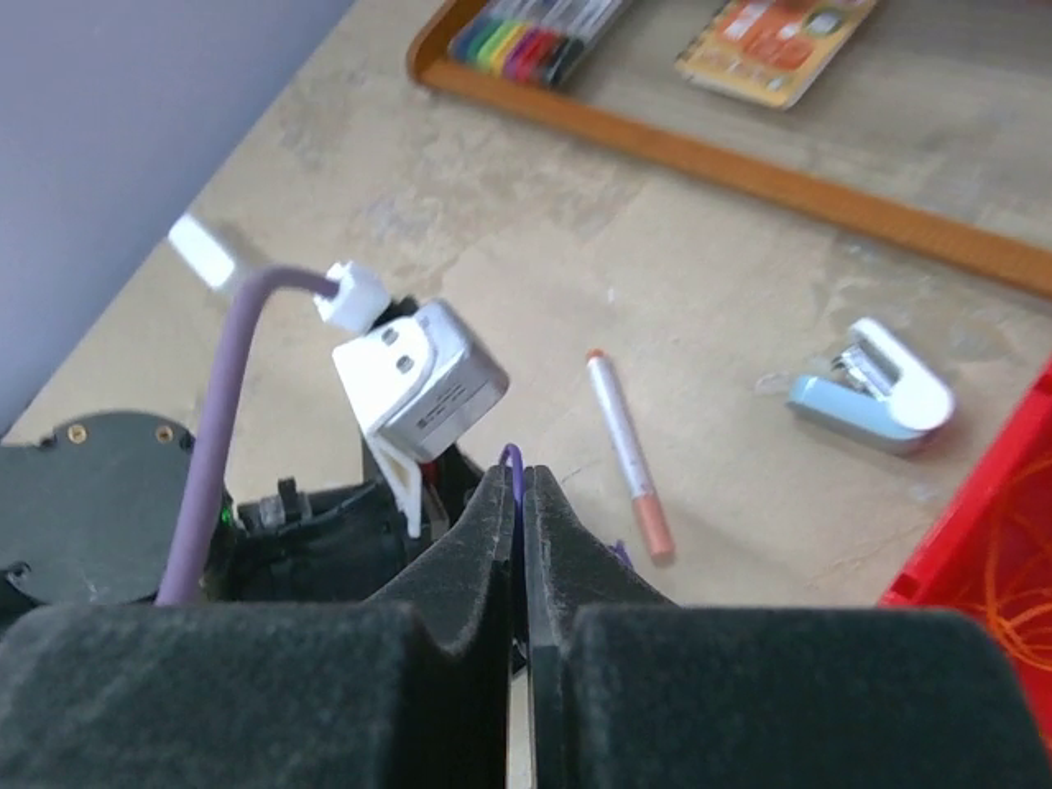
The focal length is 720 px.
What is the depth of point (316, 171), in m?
0.59
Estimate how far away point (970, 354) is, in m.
0.34
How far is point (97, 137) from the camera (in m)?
0.61
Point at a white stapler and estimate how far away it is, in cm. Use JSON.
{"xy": [888, 406], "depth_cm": 32.1}
